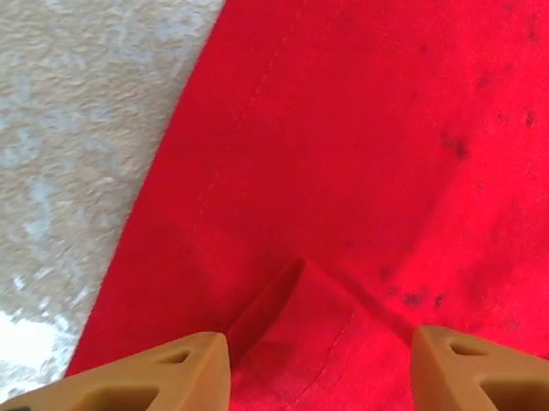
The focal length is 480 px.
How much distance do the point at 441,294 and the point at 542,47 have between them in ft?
0.208

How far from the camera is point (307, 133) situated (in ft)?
0.333

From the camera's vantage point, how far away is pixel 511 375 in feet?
0.230

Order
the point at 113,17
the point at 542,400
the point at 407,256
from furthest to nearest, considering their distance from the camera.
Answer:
the point at 407,256
the point at 113,17
the point at 542,400

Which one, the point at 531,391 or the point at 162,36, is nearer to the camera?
the point at 531,391

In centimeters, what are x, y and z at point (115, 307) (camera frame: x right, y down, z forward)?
(-3.2, 2.1, 10.3)

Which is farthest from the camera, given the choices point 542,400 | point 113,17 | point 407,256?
point 407,256

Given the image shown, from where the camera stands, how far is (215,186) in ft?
0.331

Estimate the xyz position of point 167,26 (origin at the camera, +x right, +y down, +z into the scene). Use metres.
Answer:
(-0.020, -0.034, 0.092)

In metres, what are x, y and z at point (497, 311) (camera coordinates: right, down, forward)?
(0.057, 0.027, 0.121)

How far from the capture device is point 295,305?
109 mm

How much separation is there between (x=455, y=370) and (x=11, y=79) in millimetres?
91

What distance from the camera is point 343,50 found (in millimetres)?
98

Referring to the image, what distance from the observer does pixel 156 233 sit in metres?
0.101

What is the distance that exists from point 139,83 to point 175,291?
0.142 feet

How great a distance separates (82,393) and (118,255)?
3.3 cm

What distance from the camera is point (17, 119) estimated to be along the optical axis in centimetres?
9.2

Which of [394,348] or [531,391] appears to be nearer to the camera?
[531,391]

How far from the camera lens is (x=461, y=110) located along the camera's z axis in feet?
0.348

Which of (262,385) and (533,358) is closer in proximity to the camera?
(533,358)

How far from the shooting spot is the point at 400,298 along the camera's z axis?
11.5 centimetres

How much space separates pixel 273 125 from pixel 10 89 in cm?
4.9

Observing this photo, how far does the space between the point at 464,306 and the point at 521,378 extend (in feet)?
0.165
